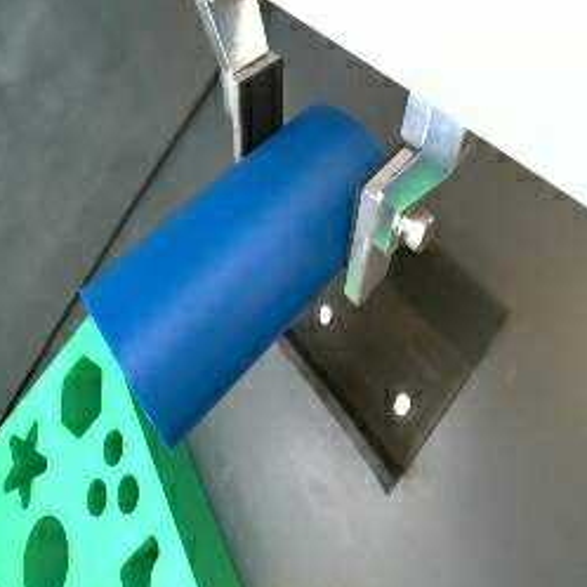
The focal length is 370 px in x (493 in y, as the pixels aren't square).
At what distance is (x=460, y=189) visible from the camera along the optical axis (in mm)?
285

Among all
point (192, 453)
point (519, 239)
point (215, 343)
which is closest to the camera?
point (215, 343)

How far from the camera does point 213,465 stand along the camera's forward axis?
31.1cm

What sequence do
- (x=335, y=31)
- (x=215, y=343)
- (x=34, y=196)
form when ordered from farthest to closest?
(x=34, y=196) > (x=215, y=343) > (x=335, y=31)

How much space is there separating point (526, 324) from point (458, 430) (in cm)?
7.1

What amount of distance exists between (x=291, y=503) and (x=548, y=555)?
0.166m

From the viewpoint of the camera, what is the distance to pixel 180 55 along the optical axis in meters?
0.372

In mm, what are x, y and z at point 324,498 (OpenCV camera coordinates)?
(23, 116, 276)

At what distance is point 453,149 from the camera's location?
0.338 ft

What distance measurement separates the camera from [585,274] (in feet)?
0.810

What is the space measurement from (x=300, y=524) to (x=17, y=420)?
272mm

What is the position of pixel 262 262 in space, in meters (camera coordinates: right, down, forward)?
(-0.010, -0.007, 0.119)

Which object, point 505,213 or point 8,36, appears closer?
point 505,213

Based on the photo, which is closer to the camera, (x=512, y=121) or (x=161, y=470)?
(x=512, y=121)

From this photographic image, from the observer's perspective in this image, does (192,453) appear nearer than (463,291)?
No

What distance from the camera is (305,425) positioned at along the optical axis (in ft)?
0.956

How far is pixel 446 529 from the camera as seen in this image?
0.245 m

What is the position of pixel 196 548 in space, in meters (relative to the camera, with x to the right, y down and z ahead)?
(-0.071, 0.140, 0.265)

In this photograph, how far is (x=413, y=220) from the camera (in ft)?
0.376

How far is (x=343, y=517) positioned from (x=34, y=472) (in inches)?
11.64

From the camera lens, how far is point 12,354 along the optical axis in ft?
1.291

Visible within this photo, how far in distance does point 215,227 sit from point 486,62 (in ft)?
0.266

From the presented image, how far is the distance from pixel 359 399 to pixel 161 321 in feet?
0.644
